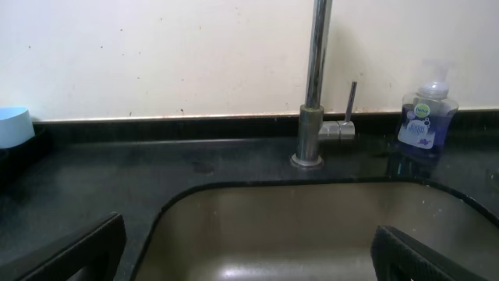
The depth of the blue soap bottle seen at (425, 117) is 0.407 m.
Along the camera's viewing axis, the faucet seen at (316, 78) is 0.358 m out.
The horizontal offset in the image from the tool tip to the blue soap bottle seen at (425, 117) is 0.278 m to the right.
